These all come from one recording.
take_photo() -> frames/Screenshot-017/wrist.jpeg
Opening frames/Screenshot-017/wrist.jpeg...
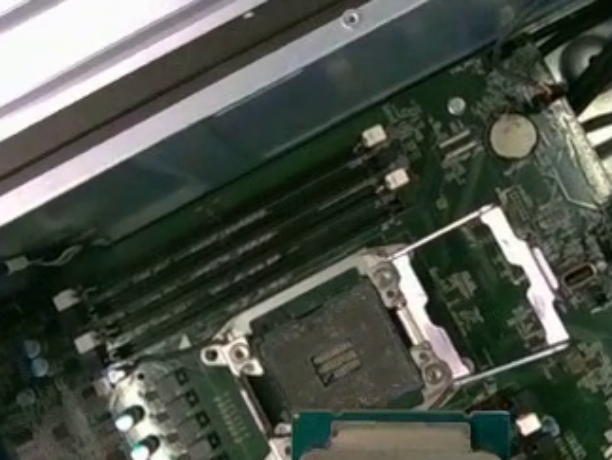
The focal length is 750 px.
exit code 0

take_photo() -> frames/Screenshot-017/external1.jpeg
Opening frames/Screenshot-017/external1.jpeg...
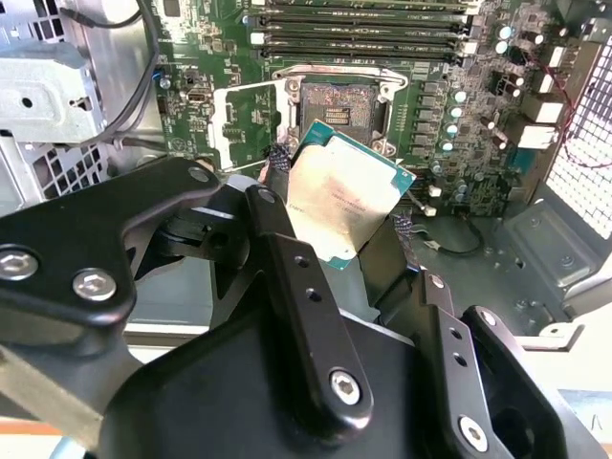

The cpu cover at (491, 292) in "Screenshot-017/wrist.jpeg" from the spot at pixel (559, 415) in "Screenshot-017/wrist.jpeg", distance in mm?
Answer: Approximately 60 mm
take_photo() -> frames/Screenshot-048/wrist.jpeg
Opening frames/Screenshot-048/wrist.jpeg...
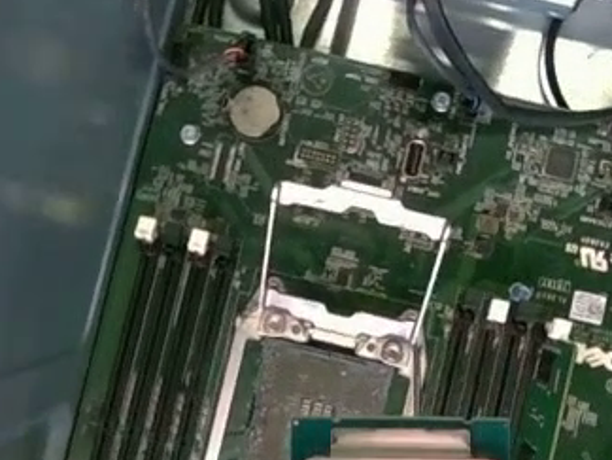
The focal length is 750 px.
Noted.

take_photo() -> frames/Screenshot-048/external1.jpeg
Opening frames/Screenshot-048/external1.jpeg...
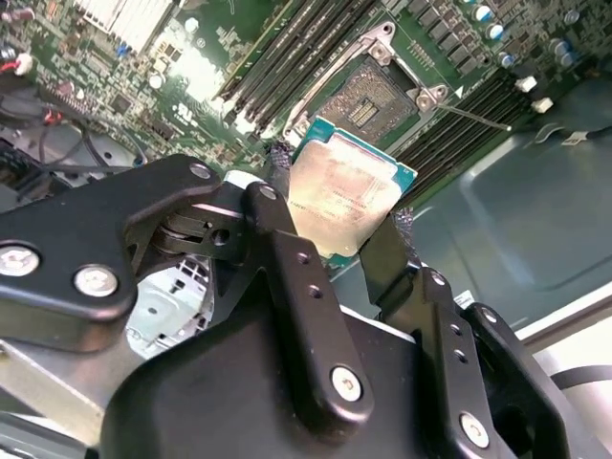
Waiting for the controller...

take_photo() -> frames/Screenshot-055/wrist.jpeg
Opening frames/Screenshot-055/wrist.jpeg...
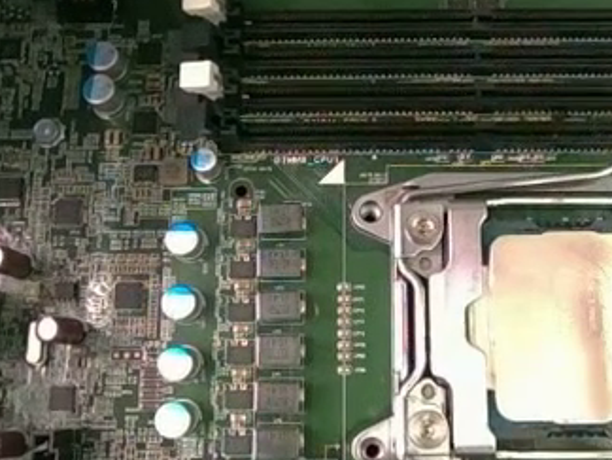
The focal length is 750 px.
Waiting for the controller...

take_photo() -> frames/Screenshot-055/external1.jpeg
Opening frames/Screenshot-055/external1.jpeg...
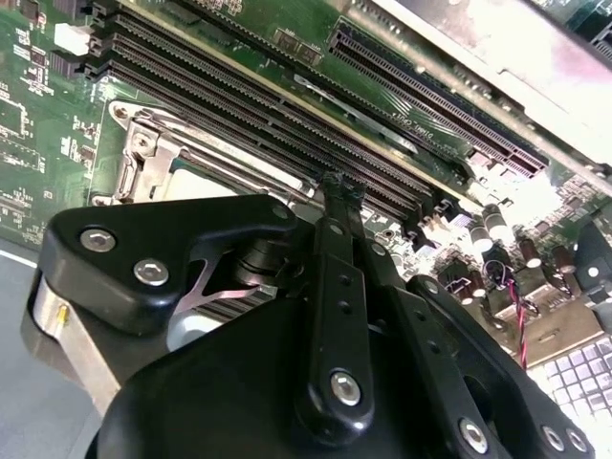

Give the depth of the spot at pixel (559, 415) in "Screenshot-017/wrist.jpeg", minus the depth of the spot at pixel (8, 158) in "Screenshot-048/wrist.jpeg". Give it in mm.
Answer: 121 mm
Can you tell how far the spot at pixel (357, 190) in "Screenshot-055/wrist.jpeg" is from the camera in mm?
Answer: Approximately 186 mm
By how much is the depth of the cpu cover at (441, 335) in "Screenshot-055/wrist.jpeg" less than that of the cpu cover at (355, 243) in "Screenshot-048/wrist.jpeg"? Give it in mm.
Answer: 124 mm
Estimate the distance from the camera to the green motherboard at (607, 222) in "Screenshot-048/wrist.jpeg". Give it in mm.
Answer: Approximately 289 mm
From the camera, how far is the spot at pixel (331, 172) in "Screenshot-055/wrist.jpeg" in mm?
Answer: Approximately 187 mm
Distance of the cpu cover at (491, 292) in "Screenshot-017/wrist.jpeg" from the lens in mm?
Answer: Approximately 323 mm
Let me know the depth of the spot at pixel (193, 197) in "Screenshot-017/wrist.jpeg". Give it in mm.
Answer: Approximately 335 mm
